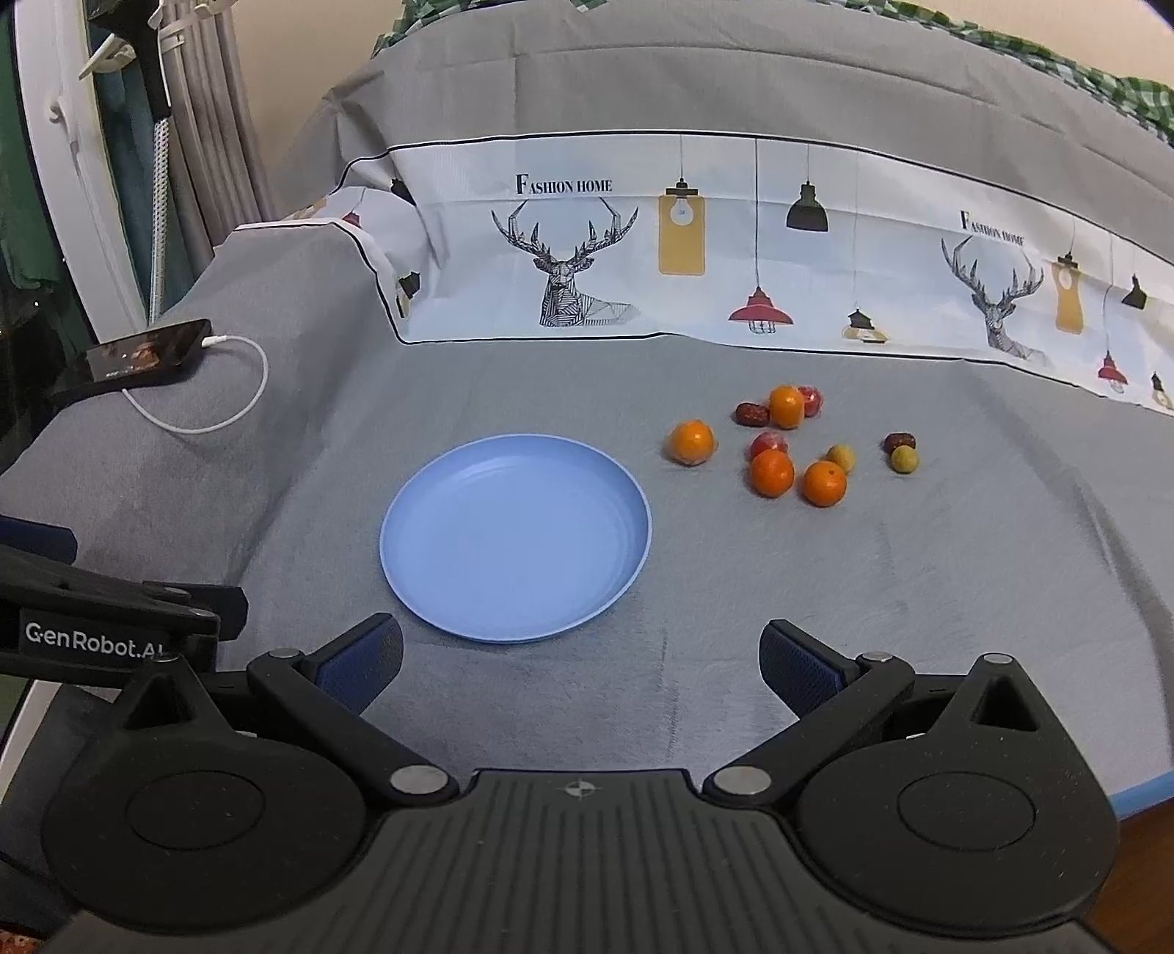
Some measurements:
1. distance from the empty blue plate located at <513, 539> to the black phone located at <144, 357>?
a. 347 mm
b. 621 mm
a.
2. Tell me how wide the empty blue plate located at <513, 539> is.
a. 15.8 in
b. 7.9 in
b.
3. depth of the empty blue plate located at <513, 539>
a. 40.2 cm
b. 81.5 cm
a.
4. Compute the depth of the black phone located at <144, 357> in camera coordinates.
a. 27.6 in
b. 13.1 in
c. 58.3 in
b.
